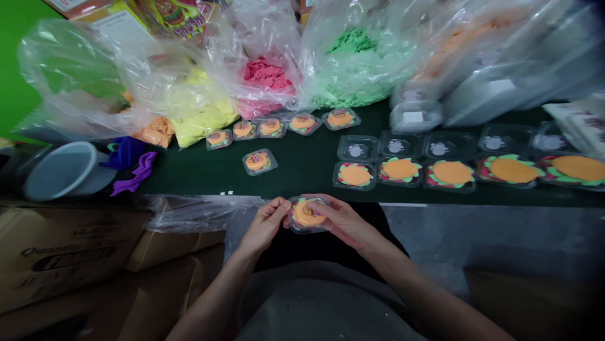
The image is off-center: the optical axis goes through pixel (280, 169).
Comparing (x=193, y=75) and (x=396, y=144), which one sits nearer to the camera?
(x=396, y=144)

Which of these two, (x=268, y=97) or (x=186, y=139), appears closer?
(x=268, y=97)

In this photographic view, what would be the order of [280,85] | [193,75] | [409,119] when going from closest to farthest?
[409,119] < [280,85] < [193,75]

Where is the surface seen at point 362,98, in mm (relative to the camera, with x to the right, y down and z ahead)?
(226, -259, 407)

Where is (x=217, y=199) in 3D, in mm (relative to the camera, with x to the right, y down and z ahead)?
(-358, 220, 826)

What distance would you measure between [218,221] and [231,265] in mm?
521

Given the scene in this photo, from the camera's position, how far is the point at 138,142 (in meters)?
0.529

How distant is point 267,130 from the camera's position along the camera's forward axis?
16.45 inches

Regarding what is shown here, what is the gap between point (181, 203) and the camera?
27.67 inches

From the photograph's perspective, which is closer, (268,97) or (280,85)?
(268,97)

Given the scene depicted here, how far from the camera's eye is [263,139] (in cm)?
46.8

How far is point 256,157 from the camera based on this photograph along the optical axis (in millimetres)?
377

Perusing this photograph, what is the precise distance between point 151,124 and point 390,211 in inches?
53.85

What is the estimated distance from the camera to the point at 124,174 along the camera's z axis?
0.491 m

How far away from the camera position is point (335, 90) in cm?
41.0

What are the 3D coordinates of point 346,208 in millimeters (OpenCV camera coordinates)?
(122, 95, 272)

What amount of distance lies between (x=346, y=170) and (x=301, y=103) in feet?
0.835

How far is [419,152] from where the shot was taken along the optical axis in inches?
13.11

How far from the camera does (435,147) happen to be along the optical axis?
1.128 ft

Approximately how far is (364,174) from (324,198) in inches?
4.69

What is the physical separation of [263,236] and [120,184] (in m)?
0.548

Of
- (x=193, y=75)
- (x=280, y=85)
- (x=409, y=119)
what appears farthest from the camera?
(x=193, y=75)

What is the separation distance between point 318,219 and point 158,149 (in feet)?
2.040
